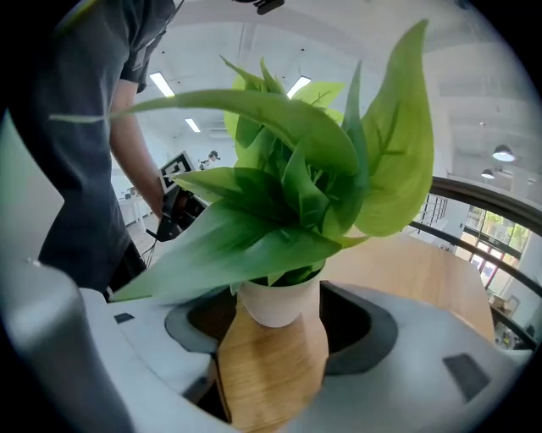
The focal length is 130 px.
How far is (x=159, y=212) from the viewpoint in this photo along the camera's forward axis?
19.4cm

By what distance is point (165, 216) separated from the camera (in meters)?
0.18

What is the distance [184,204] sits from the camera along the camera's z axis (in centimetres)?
18.6

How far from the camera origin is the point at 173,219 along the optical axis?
0.18 m

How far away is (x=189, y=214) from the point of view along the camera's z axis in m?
0.20

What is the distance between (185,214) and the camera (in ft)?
0.64

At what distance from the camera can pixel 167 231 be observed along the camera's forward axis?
7.24 inches
